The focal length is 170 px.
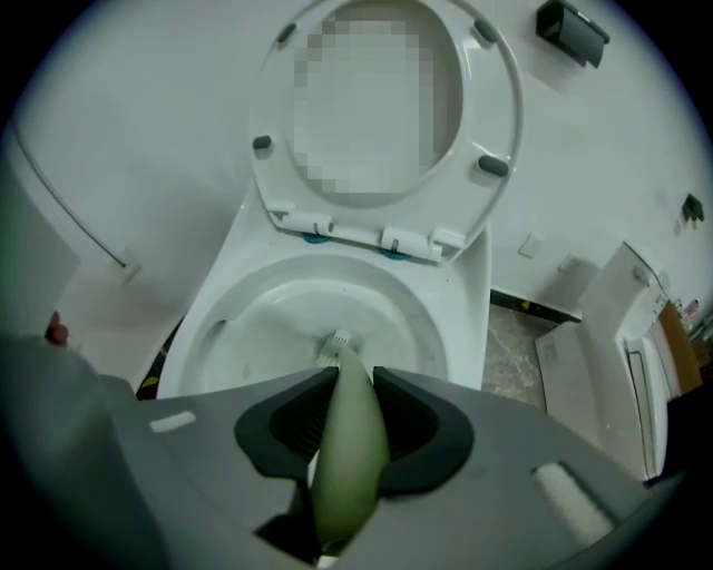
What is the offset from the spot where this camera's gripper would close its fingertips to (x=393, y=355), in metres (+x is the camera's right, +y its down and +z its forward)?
(0.066, 0.057, 0.142)

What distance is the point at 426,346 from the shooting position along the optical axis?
0.222 metres

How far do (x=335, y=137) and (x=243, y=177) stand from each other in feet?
2.242

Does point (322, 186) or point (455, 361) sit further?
point (322, 186)

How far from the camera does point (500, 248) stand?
0.507 meters

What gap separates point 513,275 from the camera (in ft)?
1.833

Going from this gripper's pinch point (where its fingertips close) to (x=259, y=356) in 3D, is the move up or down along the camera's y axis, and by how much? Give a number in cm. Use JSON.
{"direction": "down", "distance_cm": 6.4}

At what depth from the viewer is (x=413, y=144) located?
6.72 inches

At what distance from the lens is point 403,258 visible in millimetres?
251

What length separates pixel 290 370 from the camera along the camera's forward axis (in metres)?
0.241

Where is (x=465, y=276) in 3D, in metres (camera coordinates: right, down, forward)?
(0.156, -0.012, 0.217)

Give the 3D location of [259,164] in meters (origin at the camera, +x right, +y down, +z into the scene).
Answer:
(-0.155, -0.194, 0.213)

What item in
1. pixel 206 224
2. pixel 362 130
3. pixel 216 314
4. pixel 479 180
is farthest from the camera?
pixel 206 224

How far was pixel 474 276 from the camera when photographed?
0.665ft

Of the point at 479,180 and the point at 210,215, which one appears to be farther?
the point at 210,215

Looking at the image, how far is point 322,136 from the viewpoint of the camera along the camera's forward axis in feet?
0.608

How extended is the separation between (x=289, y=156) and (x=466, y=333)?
13.25 inches

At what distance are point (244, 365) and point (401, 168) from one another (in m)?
0.369

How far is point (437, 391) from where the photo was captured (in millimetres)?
69

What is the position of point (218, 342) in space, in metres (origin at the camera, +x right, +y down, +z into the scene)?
(-0.217, 0.091, 0.216)

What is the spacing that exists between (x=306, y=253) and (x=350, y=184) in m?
0.125

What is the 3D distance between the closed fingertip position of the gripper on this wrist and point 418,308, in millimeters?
150

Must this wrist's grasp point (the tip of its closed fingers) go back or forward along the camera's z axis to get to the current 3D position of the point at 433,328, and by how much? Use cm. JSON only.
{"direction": "forward", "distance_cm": 8.9}

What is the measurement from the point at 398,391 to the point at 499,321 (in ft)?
2.768

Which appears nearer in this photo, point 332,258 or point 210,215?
point 332,258

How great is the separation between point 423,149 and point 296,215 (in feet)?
0.677

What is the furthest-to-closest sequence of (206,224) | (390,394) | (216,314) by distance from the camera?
(206,224), (216,314), (390,394)
